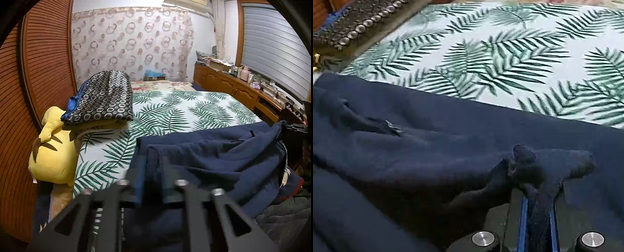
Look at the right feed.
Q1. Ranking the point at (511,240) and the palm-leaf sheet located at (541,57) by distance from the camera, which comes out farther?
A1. palm-leaf sheet located at (541,57)

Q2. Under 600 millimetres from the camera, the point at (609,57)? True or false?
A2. True.

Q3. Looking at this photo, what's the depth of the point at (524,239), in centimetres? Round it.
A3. 8

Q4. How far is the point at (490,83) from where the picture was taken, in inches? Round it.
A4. 13

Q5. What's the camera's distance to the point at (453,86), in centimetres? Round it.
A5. 35

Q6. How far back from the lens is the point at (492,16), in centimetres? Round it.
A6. 49

